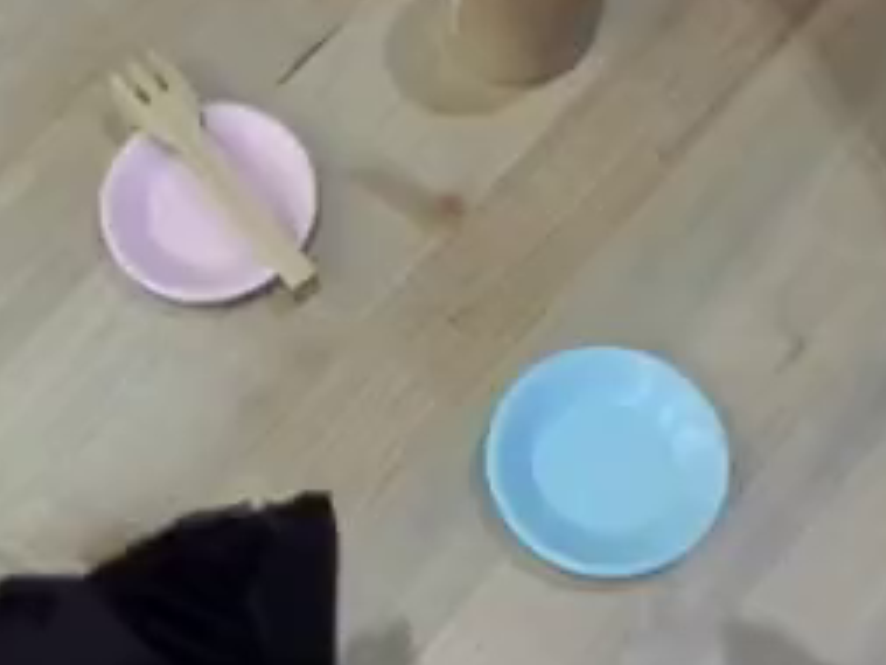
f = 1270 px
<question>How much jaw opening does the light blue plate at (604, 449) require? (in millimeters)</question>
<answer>I'd put it at 78 millimeters.</answer>
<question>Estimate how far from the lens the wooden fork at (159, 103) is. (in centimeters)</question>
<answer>It's about 47 centimeters away.</answer>
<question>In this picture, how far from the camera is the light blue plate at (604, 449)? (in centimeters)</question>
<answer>43 centimeters, roughly.</answer>
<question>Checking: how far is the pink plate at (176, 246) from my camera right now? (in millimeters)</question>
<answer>The depth is 466 millimeters.</answer>
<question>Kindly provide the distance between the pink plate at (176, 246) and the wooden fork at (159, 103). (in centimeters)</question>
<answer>Looks like 5 centimeters.</answer>
